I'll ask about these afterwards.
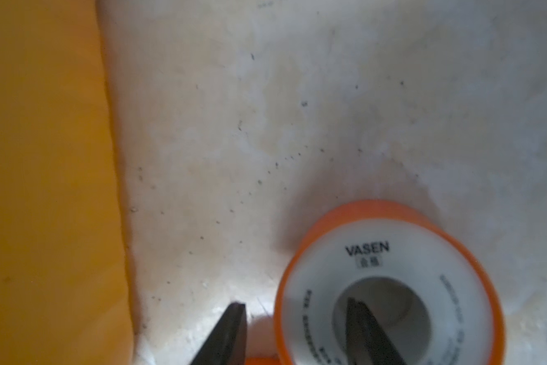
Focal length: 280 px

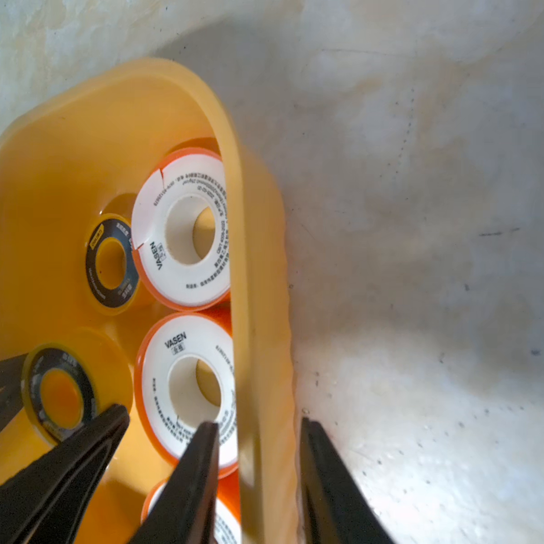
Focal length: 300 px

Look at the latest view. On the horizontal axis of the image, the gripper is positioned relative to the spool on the right.
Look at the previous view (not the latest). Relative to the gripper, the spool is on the right.
